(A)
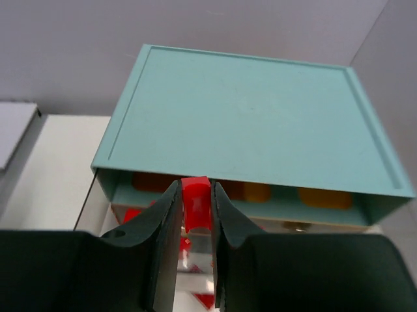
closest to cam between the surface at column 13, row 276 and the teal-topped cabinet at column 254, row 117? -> the surface at column 13, row 276
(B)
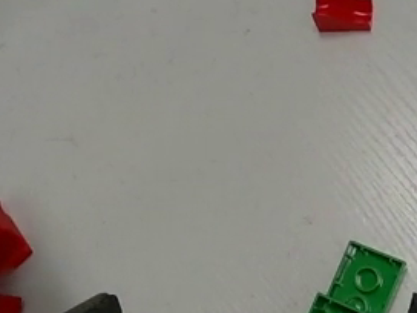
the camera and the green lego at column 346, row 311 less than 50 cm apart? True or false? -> true
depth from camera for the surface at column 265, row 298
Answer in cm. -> ~32.8 cm
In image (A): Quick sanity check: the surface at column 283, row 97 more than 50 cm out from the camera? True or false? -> false
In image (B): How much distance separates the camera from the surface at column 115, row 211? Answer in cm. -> ~38.4 cm
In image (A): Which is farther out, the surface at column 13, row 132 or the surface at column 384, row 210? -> the surface at column 13, row 132
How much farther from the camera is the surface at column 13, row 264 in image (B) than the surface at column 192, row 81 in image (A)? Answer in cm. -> 5.3 cm
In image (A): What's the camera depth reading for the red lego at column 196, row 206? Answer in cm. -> ~14.2 cm
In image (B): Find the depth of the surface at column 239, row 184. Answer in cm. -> ~35.6 cm
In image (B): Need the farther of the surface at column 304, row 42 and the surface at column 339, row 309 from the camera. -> the surface at column 304, row 42
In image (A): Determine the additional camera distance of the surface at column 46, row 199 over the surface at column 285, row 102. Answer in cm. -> ~13.8 cm
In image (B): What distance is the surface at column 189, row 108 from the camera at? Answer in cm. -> ~38.6 cm
